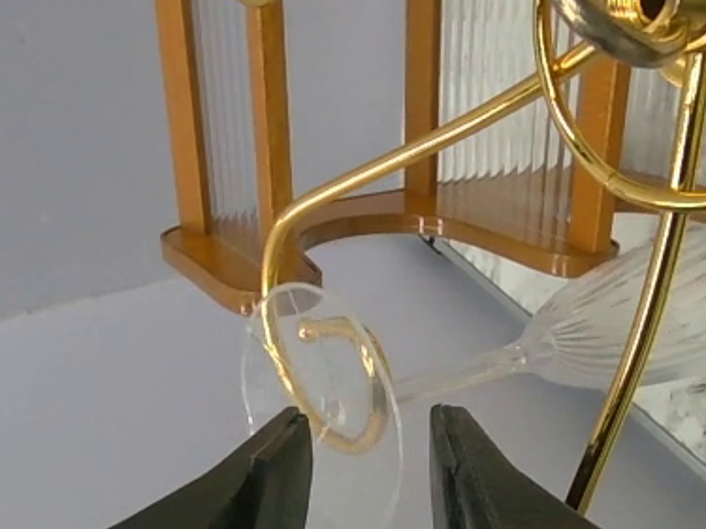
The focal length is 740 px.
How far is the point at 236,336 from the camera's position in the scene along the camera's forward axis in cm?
60.2

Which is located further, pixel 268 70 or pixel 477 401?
pixel 477 401

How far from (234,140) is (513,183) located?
0.172 meters

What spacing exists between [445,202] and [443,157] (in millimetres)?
40

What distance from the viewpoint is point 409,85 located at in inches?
16.18

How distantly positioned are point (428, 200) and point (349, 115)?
28.0 centimetres

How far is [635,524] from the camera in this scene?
475 mm

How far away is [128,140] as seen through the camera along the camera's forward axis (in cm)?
57.6

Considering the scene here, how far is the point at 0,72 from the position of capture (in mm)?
506

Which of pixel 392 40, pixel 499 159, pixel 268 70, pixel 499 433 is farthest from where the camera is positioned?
pixel 392 40

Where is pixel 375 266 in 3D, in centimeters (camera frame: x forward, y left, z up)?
(70.9, -2.2, -0.3)

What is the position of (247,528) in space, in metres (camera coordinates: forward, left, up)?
(0.093, 0.014, -0.034)

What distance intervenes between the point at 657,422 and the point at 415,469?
178 millimetres

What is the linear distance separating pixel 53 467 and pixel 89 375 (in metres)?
0.089

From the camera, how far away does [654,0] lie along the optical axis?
0.091 m

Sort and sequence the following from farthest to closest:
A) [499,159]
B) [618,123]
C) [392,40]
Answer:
[392,40]
[499,159]
[618,123]

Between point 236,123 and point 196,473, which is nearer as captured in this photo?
point 236,123

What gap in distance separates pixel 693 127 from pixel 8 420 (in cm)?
50.2

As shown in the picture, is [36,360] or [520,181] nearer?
[520,181]

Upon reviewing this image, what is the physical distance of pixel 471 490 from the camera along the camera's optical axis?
3.75 inches

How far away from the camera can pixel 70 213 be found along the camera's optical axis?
0.578 meters

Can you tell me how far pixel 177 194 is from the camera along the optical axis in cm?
36.2

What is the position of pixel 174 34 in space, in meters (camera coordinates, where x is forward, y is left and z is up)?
(0.331, 0.076, 0.098)
